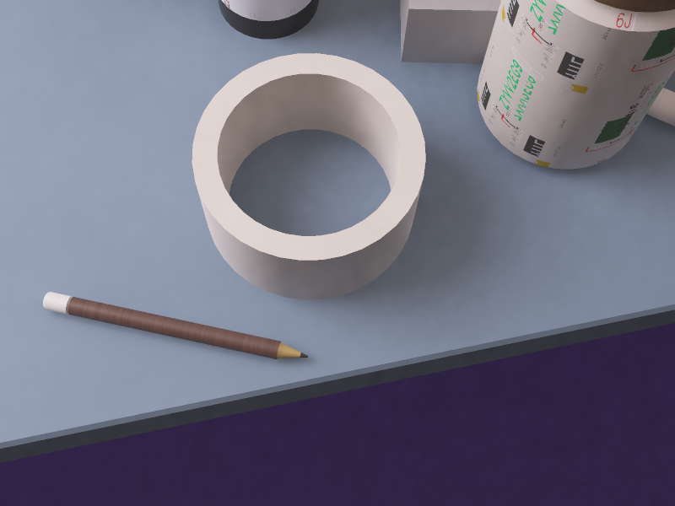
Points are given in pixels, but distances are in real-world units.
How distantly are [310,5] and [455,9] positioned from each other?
0.077 m

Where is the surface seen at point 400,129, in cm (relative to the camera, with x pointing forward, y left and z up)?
(37.9, -2.6, 5.2)

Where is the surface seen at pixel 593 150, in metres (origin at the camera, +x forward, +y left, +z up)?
(0.405, -0.115, 0.046)

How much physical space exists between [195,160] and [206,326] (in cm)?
7.2

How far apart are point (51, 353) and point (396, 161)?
170 mm

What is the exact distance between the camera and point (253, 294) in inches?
15.81

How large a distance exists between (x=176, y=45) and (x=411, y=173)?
152mm

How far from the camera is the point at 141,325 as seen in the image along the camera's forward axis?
388 mm

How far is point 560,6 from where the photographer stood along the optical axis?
1.071 ft

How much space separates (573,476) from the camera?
1051 millimetres

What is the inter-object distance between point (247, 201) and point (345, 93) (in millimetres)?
68

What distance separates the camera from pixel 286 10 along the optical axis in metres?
0.434

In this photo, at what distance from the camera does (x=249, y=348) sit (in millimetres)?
385

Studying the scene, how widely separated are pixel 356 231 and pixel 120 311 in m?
0.110

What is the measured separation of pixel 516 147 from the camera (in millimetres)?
417

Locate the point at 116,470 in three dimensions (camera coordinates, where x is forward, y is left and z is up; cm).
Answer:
(104.5, 25.5, -25.1)

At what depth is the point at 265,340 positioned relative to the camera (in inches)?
15.20

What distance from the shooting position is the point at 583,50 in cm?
33.8
